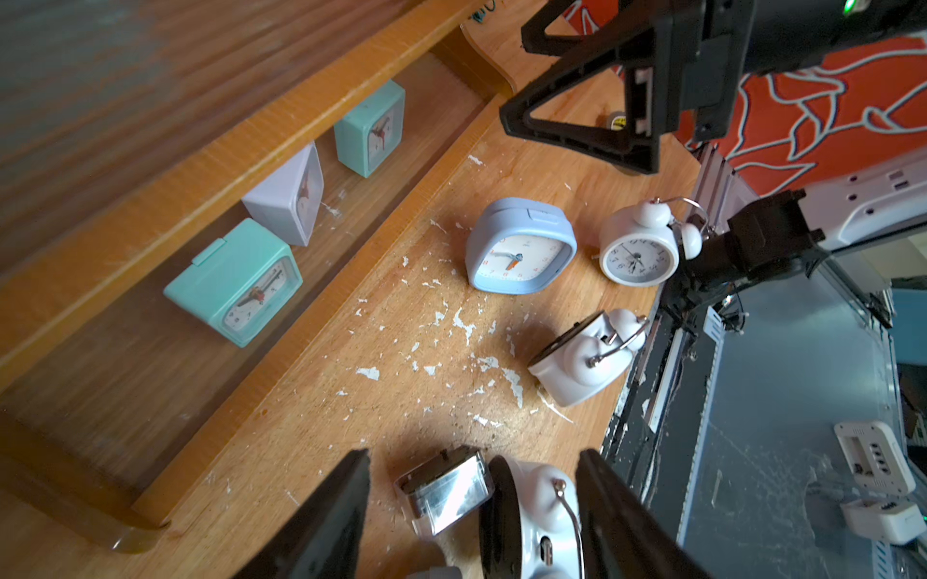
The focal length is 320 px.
For the TCP to aim directly at the teal cube clock seen at x=236, y=284, the required in-plane correction is 13.2 cm to the left and 0.3 cm up.
Moving straight along its axis, the tool tip reaches the level of the teal cube clock seen at x=236, y=284 after 10.2 cm.
